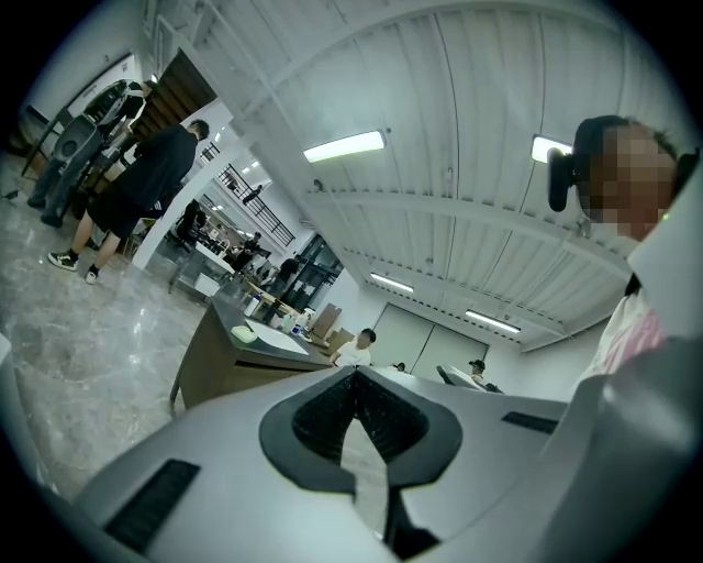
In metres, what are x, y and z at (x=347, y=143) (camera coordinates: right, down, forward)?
(-0.066, -1.459, 1.427)

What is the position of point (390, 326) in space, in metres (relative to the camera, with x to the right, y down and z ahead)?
(1.121, 1.305, 4.965)

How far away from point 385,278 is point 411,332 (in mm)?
1939

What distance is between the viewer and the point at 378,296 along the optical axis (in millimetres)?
5344

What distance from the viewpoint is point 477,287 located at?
2.705 m

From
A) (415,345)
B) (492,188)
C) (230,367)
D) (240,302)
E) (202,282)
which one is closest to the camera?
(230,367)

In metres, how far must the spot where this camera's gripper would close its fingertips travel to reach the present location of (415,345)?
5.038

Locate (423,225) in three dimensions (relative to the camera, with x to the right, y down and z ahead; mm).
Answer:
(1039, -866, 2311)

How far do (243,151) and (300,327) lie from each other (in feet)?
9.393

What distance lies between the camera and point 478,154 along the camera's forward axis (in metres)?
1.080

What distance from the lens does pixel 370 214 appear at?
278.8 centimetres

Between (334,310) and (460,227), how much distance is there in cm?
437.8

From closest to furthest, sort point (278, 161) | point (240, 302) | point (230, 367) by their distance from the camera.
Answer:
point (230, 367), point (278, 161), point (240, 302)

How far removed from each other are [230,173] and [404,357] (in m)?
9.725

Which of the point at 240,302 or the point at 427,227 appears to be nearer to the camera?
the point at 427,227

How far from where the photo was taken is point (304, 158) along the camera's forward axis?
2.304 metres

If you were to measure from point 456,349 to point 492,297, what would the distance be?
2146 millimetres

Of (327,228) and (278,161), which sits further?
(327,228)

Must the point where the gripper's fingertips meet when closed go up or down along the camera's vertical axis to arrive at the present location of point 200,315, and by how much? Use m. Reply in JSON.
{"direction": "down", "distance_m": 0.403}

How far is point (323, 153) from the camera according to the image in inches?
66.22

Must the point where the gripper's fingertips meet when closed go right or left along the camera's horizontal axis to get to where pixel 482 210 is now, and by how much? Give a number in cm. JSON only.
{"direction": "right", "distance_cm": 138.7}

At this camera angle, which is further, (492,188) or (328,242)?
(328,242)

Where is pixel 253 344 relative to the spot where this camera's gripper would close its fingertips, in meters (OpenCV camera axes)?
(-0.423, 0.198, 0.491)

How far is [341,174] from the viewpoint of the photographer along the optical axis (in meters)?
2.276

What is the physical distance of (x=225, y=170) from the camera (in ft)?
17.122

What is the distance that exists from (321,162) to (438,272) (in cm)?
286.9

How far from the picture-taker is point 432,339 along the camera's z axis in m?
4.423
